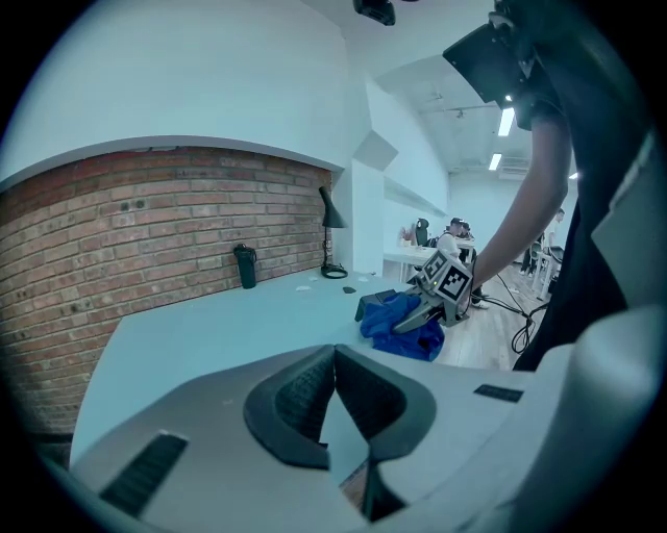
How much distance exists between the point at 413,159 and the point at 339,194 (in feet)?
5.09

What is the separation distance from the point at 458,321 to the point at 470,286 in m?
0.08

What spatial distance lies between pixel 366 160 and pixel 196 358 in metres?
1.30

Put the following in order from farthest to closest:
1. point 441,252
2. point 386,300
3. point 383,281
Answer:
point 383,281, point 386,300, point 441,252

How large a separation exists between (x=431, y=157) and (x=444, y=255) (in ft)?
10.94

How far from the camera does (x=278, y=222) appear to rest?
834 mm

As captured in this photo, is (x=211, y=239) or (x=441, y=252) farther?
(x=211, y=239)

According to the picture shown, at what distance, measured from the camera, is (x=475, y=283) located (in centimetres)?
25.9

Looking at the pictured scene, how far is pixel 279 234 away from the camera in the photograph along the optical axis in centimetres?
85.0

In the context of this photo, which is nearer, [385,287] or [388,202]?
[385,287]

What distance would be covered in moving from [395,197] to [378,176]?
0.77 meters

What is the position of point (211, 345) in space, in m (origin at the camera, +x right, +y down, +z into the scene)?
(-0.324, 0.217, 0.335)

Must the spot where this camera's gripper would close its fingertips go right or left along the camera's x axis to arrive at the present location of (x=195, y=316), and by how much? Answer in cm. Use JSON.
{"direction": "left", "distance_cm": 50.0}

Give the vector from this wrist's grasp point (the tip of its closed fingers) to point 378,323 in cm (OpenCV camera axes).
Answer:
(8.9, 6.9, 19.8)

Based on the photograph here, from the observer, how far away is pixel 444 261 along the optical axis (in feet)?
0.83

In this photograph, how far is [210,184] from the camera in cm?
55.7

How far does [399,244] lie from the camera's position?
1.96m

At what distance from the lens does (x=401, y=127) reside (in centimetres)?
146.5

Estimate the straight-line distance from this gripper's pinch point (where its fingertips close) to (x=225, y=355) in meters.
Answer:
0.37

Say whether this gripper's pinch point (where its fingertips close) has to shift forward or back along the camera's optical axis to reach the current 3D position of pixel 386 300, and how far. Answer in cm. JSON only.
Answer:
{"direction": "forward", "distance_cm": 22.6}

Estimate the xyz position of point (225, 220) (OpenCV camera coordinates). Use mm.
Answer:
(-495, -206, 640)

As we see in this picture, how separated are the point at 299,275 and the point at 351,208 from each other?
53.2 centimetres

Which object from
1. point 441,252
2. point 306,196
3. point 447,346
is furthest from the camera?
point 447,346

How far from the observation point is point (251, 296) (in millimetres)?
635

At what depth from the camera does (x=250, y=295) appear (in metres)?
0.65

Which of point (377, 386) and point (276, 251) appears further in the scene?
point (276, 251)

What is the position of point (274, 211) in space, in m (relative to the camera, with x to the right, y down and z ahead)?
(-0.311, -0.286, 0.805)
